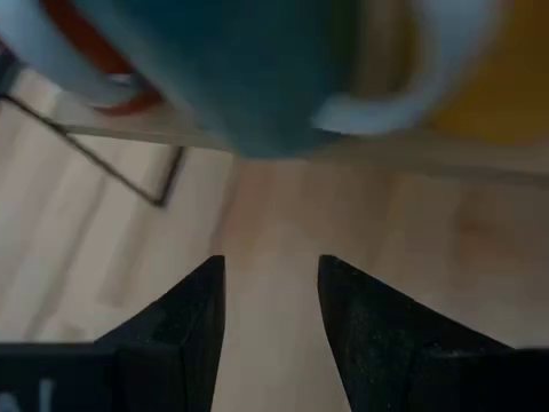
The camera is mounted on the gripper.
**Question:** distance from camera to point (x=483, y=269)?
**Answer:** Somewhere near 26.2 cm.

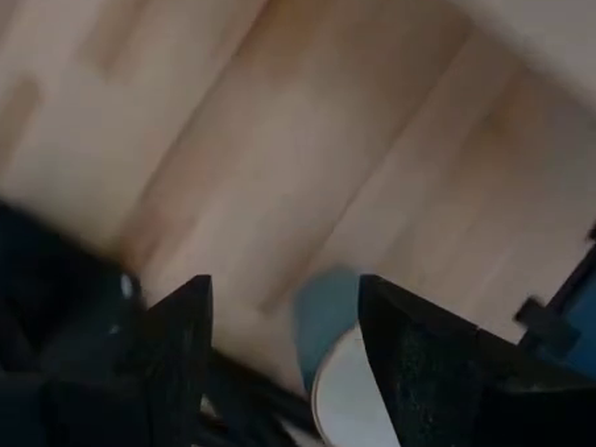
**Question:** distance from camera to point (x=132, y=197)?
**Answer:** Somewhere near 30.4 cm.

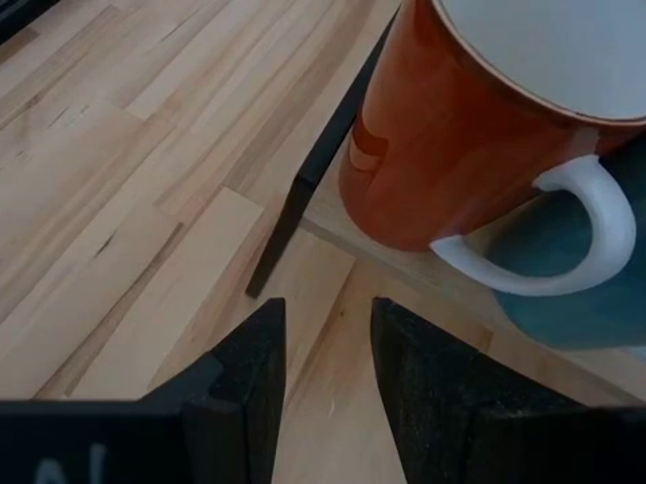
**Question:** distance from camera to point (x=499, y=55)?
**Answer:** Somewhere near 12.3 cm.

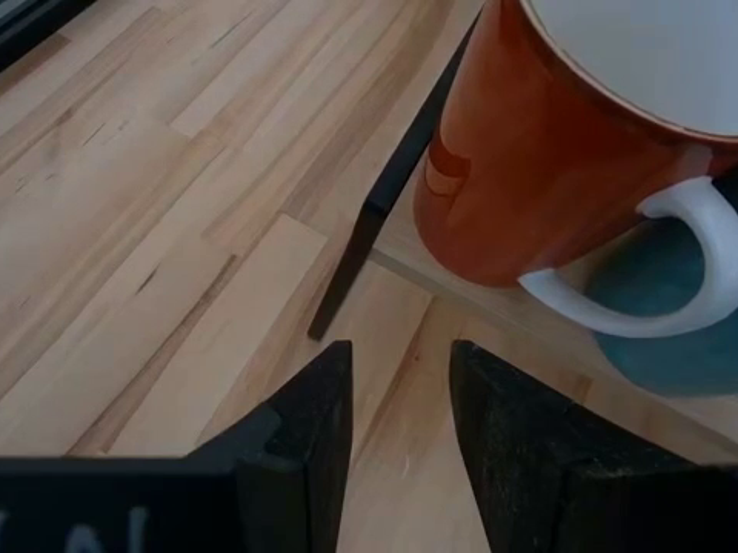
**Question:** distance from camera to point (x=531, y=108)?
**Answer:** Somewhere near 13.2 cm.

